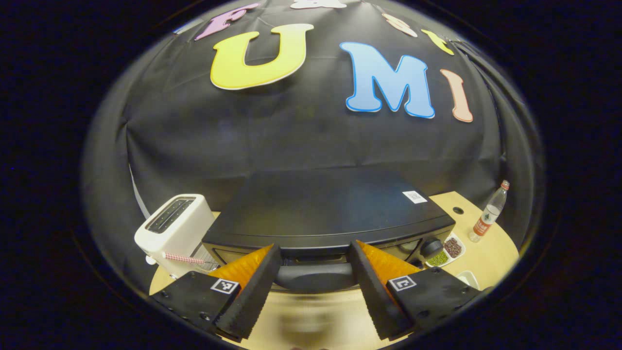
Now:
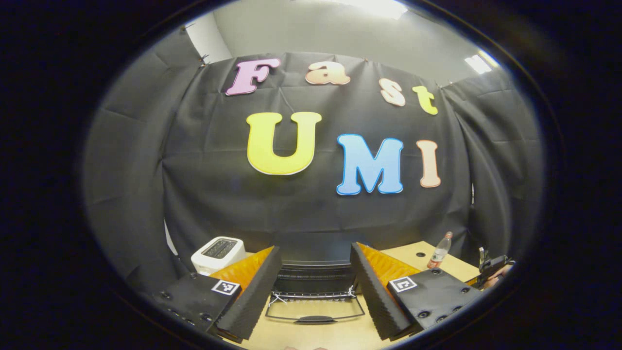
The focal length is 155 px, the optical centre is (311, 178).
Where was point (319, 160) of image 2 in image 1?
[315, 68]
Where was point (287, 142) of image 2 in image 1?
[265, 52]
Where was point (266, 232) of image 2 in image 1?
[242, 176]
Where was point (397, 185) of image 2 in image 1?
[428, 109]
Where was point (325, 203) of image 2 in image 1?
[330, 125]
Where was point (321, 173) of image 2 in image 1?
[320, 82]
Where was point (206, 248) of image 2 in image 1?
[153, 217]
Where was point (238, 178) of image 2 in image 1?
[201, 109]
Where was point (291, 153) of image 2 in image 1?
[271, 59]
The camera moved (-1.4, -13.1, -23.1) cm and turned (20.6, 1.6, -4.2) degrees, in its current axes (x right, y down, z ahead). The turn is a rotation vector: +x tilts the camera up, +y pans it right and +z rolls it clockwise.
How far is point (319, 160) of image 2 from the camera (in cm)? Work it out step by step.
In image 1: (315, 68)
Lens distortion: too large to triangulate
Depth by eye ≈ 65.5 cm
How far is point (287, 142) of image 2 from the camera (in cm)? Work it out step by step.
In image 1: (265, 52)
Lens distortion: too large to triangulate
Depth by eye ≈ 66.2 cm
